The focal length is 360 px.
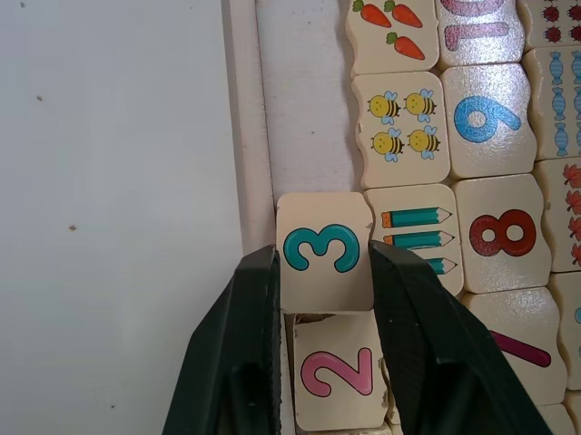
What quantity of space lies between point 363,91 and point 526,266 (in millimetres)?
74

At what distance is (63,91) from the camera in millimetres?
112

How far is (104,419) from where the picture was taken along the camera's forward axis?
109 mm

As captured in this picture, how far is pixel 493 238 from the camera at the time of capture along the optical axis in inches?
4.29

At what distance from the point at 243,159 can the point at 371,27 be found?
2.27 inches

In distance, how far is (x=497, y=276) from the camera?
109 millimetres

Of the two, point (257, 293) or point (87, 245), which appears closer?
point (257, 293)

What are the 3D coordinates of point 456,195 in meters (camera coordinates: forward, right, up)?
(0.110, 0.051, 0.007)

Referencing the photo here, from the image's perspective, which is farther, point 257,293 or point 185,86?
point 185,86

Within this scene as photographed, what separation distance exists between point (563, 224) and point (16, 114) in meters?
0.17

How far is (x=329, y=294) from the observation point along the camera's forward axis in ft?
0.31

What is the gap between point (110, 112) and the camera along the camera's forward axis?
113 millimetres

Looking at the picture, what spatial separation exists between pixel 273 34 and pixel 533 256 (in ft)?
0.35

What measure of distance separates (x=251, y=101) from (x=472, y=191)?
0.07 metres

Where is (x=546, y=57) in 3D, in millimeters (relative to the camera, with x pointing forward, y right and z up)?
(112, 81, 51)

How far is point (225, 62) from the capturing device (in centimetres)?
11.3

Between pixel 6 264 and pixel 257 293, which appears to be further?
pixel 6 264

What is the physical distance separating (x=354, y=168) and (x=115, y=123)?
0.252 ft

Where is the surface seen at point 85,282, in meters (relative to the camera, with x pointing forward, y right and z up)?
(0.110, -0.064, -0.020)

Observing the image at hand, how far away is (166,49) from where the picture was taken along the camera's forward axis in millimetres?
114

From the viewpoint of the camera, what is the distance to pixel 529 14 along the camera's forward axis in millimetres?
113
